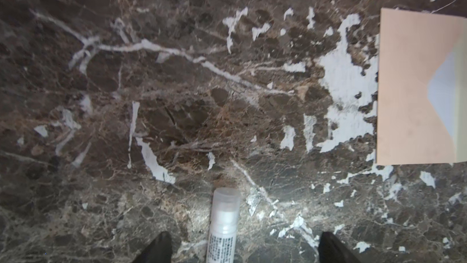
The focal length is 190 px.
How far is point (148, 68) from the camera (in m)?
0.173
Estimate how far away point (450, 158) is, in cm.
23.3
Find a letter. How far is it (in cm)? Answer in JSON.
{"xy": [442, 95], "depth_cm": 22.6}
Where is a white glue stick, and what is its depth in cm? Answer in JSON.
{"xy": [221, 244], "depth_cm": 16.4}
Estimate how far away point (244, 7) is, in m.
0.185
